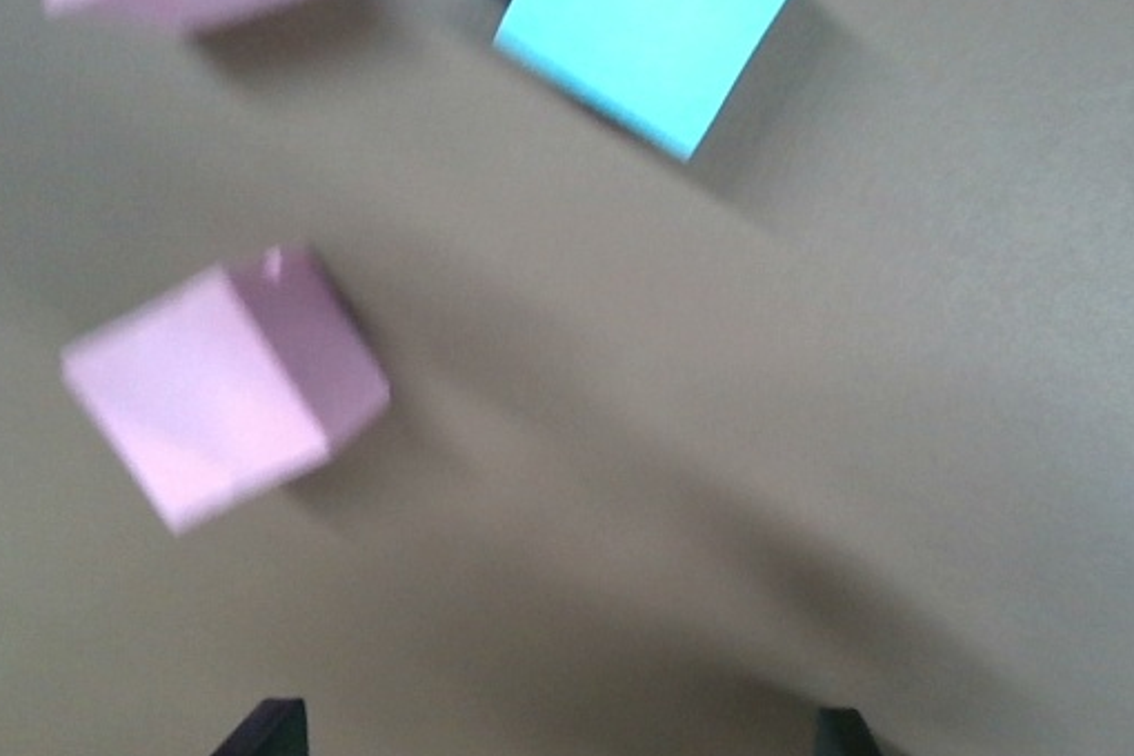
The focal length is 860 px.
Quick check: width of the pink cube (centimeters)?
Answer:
About 8.3 centimeters
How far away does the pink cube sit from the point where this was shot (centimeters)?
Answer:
About 25.1 centimeters
